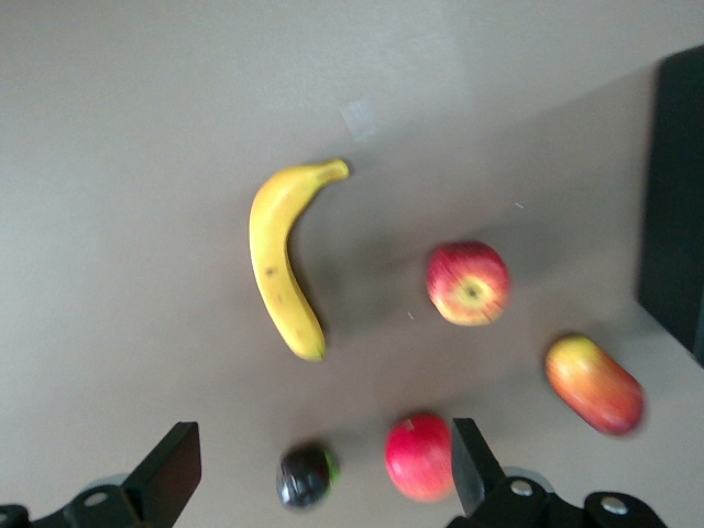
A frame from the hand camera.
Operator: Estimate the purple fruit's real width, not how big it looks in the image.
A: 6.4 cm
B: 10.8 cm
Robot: A
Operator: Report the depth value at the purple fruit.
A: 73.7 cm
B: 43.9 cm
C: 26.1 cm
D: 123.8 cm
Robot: B
